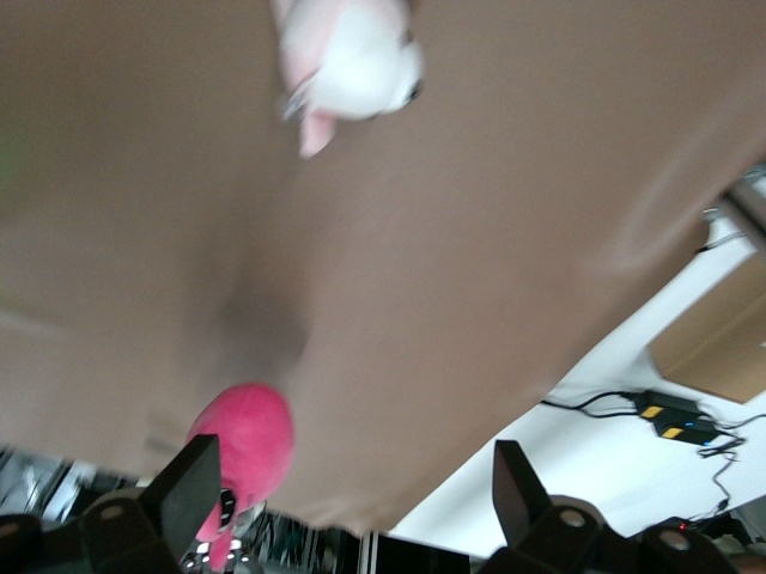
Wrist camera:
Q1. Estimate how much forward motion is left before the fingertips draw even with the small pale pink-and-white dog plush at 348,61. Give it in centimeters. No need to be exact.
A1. About 18 centimeters along the axis.

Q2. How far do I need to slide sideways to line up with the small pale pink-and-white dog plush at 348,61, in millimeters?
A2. Looks like 17 millimeters left.

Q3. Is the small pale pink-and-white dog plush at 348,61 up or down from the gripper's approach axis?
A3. It's up.

